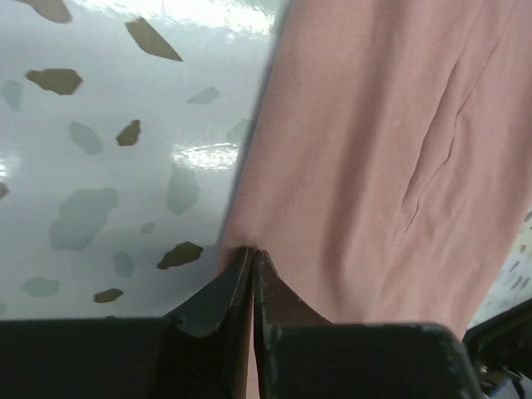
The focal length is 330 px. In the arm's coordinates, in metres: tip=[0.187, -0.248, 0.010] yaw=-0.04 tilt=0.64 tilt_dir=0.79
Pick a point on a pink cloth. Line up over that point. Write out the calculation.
Pink cloth: pixel (383, 194)
Where the gripper would land: (249, 251)
Offset right in the image: about 0.079 m
Offset up in the image: about 0.016 m
Image right, in the arm's axes = (cos(yaw), sin(yaw)) = (cos(-0.04), sin(-0.04)) = (0.999, -0.040)
Image up, in the arm's axes = (-sin(yaw), cos(yaw)) = (0.040, 0.999)
Move = offset right * image right + offset up * image up = 0.079 * (0.999, -0.040) + 0.016 * (0.040, 0.999) = (0.080, 0.013) m
Target = tip + move = (0.187, -0.248) + (0.080, 0.013) = (0.267, -0.235) m
Length of the move = sqrt(0.080^2 + 0.013^2) = 0.081 m
Lined up before the move (within 0.02 m)? 0.081 >= 0.02, so no
